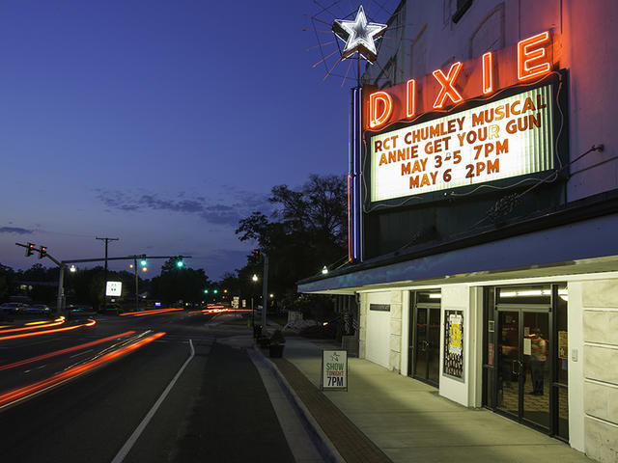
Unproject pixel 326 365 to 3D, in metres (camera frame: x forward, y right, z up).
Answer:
(13.58, 0.46, -3.45)

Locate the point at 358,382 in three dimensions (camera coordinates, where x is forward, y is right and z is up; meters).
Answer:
(15.52, 1.47, -4.46)

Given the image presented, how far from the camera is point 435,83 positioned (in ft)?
51.3

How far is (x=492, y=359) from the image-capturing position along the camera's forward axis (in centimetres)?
1151

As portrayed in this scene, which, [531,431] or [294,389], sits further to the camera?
[294,389]

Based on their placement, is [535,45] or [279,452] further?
[535,45]

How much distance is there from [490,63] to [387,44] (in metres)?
10.3

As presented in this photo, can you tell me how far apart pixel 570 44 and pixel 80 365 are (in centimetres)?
1771

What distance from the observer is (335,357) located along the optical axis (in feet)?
45.3

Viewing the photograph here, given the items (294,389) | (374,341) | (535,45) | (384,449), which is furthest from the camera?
(374,341)

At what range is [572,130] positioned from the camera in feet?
35.3

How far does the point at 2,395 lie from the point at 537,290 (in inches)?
470

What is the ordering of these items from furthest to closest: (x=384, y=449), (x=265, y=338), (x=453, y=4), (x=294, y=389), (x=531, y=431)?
1. (x=265, y=338)
2. (x=453, y=4)
3. (x=294, y=389)
4. (x=531, y=431)
5. (x=384, y=449)

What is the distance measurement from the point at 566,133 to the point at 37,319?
5241cm

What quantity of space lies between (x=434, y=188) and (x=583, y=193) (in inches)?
197

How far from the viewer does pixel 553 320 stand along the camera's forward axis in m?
9.32

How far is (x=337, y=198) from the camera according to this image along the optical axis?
2062 inches

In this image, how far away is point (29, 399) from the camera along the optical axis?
38.5 ft

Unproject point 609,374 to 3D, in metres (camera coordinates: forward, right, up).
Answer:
(7.67, 4.39, -2.09)

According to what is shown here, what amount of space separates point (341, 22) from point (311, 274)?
38.7 m

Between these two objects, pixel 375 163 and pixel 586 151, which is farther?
pixel 375 163

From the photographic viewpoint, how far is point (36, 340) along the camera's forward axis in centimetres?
2958

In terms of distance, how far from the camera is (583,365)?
324 inches
